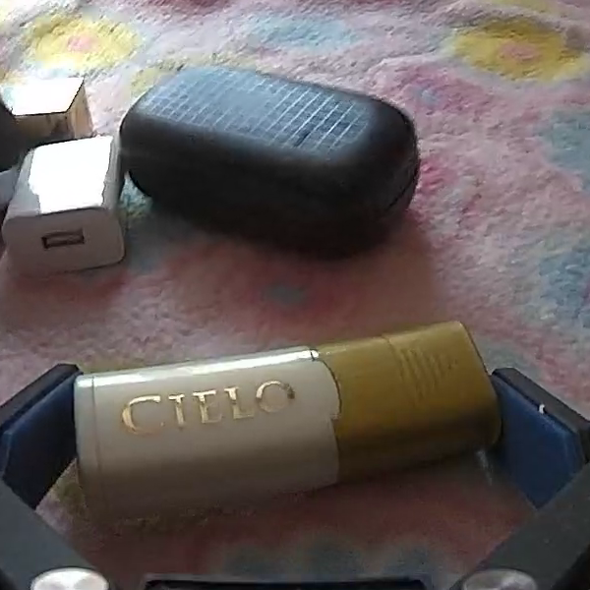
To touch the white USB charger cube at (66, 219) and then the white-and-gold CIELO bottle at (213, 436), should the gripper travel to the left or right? right
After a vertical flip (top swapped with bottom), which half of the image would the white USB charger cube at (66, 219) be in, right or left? left
